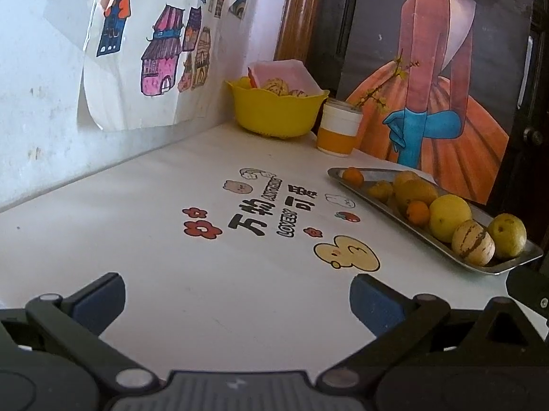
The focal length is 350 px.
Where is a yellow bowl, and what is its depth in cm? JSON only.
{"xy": [264, 113], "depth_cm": 65.7}
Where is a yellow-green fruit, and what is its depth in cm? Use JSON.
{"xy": [449, 209], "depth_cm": 33.2}
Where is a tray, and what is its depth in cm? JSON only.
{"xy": [531, 252], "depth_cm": 32.6}
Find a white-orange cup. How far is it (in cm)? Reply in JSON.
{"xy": [341, 119], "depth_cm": 65.9}
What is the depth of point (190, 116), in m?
0.556
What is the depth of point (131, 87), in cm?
35.6
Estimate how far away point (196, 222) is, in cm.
29.0
